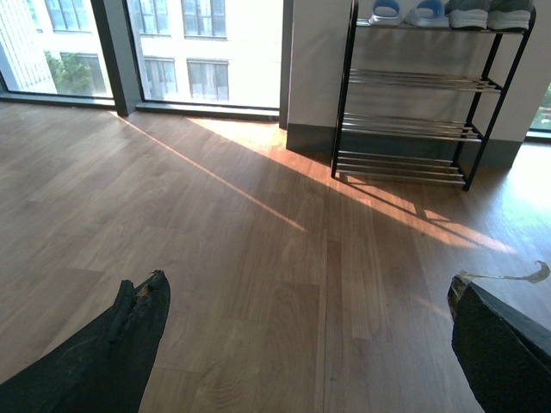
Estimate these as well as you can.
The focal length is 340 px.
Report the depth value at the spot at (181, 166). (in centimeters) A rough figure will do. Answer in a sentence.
The spot at (181, 166) appears at a camera distance of 129 cm.
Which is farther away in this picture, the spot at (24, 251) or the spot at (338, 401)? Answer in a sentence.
Of the spot at (24, 251) and the spot at (338, 401), the more distant from the viewpoint is the spot at (24, 251).
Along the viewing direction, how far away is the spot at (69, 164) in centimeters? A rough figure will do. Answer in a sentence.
The estimated depth of the spot at (69, 164) from the camera is 131 cm.
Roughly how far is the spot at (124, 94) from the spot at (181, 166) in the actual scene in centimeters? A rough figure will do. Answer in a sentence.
A string stretched from the spot at (124, 94) to the spot at (181, 166) would measure 66 cm.
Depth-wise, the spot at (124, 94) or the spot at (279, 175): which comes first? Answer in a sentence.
For the spot at (124, 94) versus the spot at (279, 175), closer to the camera is the spot at (279, 175).
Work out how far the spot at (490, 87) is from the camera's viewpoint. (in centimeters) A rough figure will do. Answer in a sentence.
The spot at (490, 87) has a depth from the camera of 115 cm.
